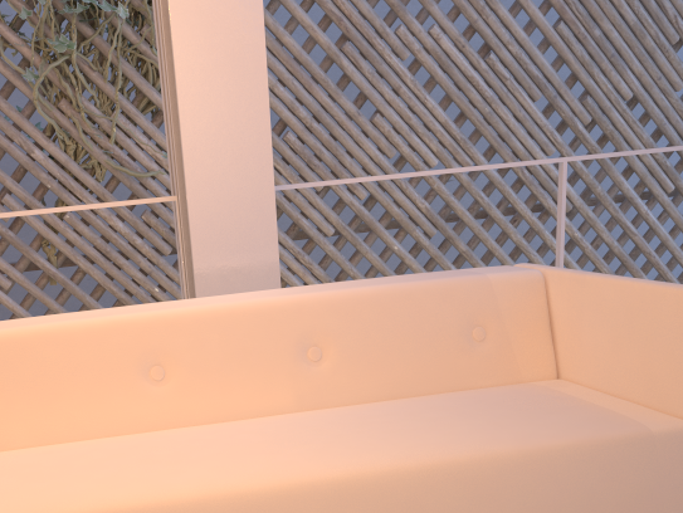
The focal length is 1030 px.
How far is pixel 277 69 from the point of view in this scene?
3.52 metres

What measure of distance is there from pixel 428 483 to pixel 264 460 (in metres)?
0.19

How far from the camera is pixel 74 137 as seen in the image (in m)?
3.28

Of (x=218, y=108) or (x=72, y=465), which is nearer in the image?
(x=72, y=465)

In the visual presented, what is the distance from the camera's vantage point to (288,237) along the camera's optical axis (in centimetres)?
356

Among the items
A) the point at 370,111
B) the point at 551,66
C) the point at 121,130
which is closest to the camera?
the point at 121,130

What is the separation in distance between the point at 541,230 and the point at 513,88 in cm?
47

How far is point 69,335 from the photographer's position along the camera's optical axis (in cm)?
139

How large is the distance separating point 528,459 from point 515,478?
26 millimetres

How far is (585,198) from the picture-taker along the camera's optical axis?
13.3 ft

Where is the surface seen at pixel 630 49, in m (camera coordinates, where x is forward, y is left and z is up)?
(4.04, -0.96, 0.63)

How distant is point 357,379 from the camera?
148 centimetres

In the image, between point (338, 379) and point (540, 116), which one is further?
point (540, 116)

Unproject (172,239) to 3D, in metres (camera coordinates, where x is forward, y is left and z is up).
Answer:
(3.40, 0.53, 0.05)

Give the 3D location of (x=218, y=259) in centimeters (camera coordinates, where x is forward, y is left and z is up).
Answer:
(183, 21, -1)

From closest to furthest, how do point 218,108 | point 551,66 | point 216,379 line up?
point 216,379, point 218,108, point 551,66

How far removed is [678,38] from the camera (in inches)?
161

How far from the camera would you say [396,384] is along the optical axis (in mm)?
1495

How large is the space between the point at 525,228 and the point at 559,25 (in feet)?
5.00

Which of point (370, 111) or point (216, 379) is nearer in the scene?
point (216, 379)

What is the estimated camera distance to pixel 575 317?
152 cm

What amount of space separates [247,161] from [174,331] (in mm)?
474

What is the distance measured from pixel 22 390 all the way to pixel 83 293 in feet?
6.48
